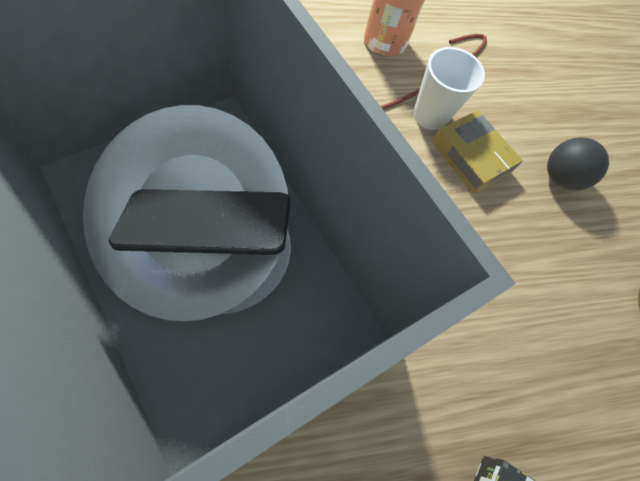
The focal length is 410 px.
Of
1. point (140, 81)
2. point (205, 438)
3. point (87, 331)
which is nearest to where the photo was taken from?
point (87, 331)

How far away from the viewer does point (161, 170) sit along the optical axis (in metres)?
0.414

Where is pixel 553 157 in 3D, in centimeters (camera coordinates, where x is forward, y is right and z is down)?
(51.0, 29.3, -10.4)

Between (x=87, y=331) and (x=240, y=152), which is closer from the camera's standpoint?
(x=87, y=331)

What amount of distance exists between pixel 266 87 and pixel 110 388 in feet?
1.000

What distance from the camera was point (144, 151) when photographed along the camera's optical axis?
1.342 ft

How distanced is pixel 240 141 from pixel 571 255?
418mm

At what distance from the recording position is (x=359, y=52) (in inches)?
23.20

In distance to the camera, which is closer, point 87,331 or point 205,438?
point 87,331

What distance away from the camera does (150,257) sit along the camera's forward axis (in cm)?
41.0

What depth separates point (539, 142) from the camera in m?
0.565

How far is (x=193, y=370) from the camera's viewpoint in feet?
1.299

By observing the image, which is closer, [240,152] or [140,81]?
[240,152]

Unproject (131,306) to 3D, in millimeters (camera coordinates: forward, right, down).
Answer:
(393, -182, 63)

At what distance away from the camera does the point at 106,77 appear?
0.409 m

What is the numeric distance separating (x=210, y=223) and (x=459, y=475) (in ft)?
1.095

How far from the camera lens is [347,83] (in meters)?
0.274

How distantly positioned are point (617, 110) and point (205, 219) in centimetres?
62.6

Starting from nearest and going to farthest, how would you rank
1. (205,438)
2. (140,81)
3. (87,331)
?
(87,331) < (205,438) < (140,81)

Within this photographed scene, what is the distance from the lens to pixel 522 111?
0.583m

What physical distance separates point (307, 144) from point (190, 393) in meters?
0.261

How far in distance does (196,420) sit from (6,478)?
0.222 meters

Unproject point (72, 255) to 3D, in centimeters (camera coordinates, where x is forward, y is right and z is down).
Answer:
(40.3, -24.6, 1.5)
